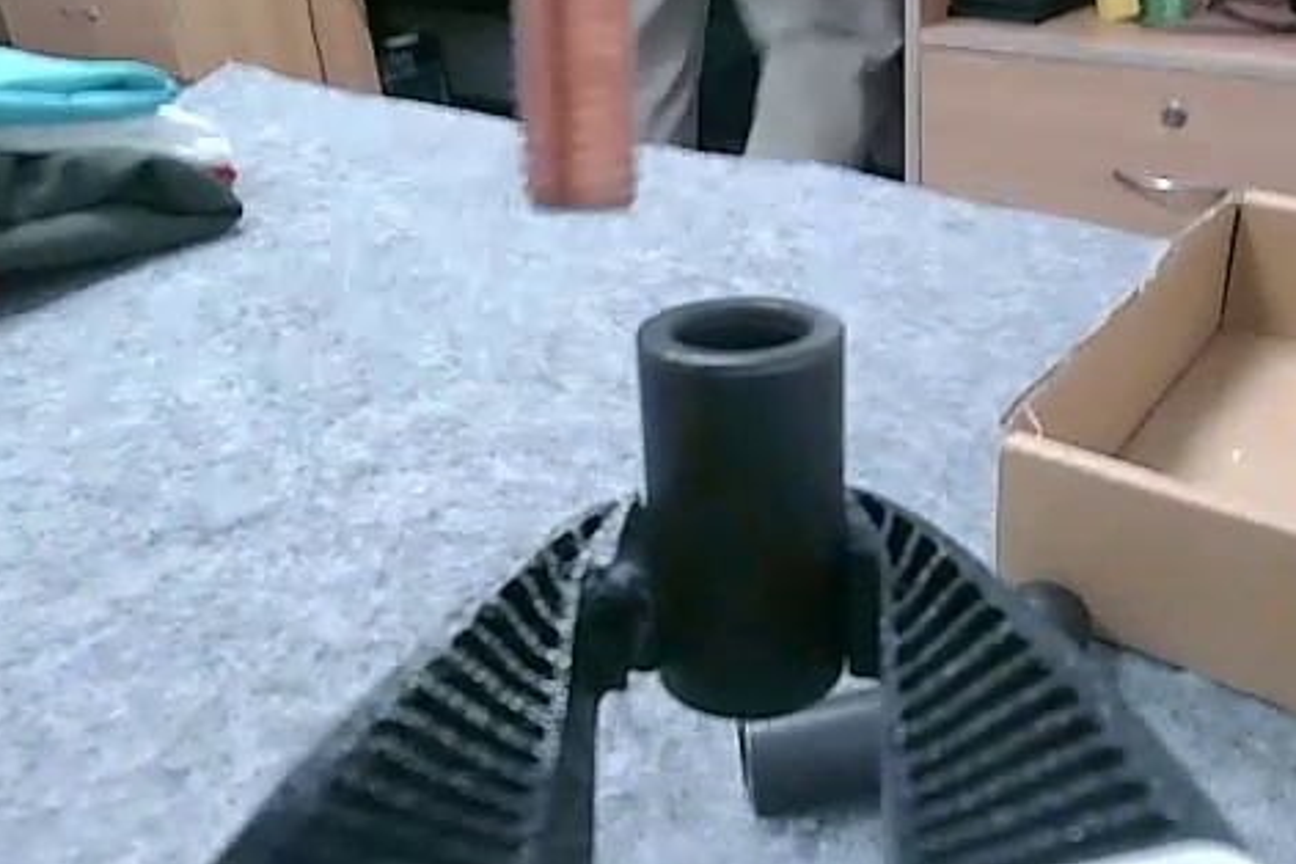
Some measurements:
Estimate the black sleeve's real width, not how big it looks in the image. 19 mm.
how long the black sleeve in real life 41 mm.
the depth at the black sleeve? 113 mm.
